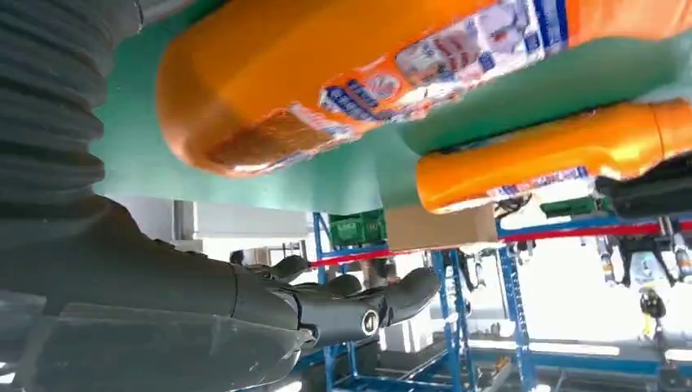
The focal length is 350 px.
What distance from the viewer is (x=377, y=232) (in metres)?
2.892

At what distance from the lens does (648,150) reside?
31.2cm

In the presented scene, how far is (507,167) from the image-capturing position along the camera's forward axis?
1.219 feet

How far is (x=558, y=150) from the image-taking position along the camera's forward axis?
34.4 centimetres

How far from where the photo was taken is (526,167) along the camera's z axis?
0.362 meters

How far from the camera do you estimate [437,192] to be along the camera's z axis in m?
0.421

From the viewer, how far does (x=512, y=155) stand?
0.370 m
